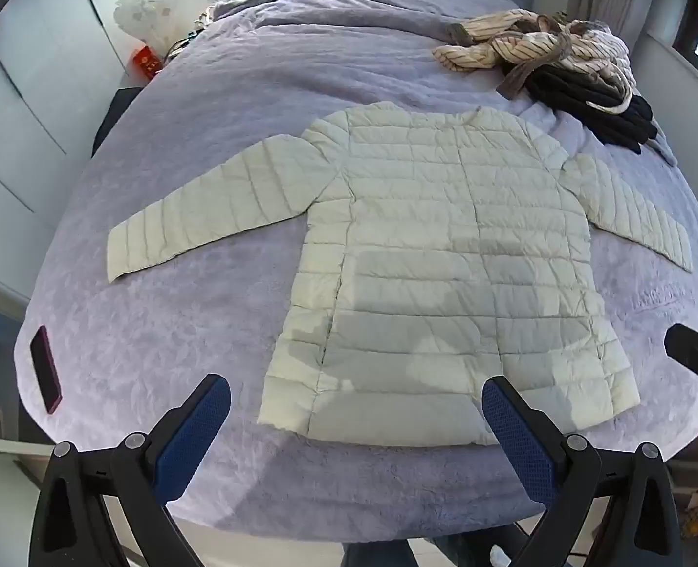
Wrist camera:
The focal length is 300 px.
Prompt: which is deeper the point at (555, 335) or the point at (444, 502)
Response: The point at (555, 335)

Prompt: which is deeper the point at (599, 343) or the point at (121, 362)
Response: The point at (121, 362)

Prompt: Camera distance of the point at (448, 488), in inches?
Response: 9.3 in

